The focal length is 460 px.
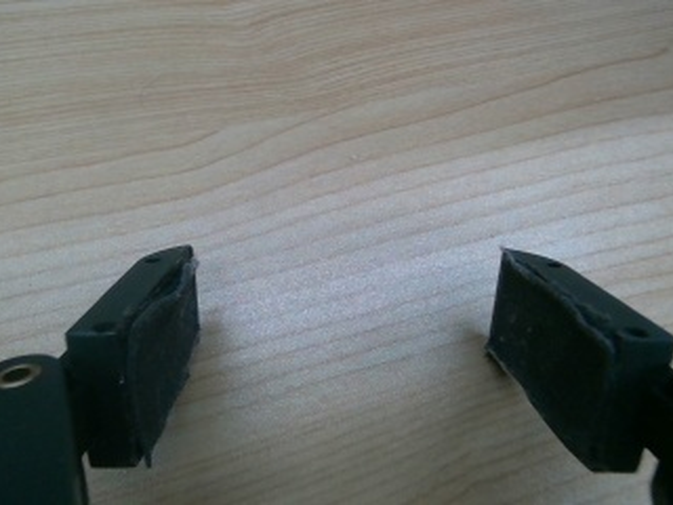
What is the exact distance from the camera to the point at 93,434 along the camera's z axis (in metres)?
0.064

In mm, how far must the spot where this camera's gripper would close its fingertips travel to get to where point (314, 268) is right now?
8

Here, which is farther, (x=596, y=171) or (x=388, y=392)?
(x=596, y=171)

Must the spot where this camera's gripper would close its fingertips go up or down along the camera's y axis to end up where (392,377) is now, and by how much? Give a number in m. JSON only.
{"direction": "down", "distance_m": 0.021}

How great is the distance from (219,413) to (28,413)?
49 mm

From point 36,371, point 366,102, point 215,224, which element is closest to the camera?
point 36,371

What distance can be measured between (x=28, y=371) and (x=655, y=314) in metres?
0.132

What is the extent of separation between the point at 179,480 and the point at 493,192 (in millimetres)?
107

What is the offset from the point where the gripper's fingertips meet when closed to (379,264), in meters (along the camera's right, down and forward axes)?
(0.010, -0.005, 0.004)

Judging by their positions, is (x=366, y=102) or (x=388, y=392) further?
(x=366, y=102)

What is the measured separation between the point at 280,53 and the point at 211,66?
2.4cm

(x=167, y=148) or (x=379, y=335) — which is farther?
(x=167, y=148)

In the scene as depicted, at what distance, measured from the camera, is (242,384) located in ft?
0.330

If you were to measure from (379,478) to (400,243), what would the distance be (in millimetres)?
57

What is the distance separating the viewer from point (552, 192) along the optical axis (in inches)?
5.22

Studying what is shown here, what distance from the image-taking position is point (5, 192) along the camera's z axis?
121 millimetres

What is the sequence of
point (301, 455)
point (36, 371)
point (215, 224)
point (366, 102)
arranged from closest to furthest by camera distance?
point (36, 371) → point (301, 455) → point (215, 224) → point (366, 102)

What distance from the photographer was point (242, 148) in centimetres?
13.4

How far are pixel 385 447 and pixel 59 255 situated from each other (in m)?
0.093

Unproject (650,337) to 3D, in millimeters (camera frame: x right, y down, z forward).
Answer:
(43, 12, 66)

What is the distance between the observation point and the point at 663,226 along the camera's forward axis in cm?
12.9

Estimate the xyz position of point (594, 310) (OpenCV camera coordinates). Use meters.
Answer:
(0.039, 0.009, 0.072)

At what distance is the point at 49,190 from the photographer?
0.401 feet

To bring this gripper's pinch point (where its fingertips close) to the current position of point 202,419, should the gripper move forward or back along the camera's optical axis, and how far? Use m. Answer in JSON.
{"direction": "back", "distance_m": 0.017}

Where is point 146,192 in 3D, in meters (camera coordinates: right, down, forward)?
(-0.053, -0.017, 0.124)

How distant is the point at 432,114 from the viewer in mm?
145

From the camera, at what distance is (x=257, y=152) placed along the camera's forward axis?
0.438ft
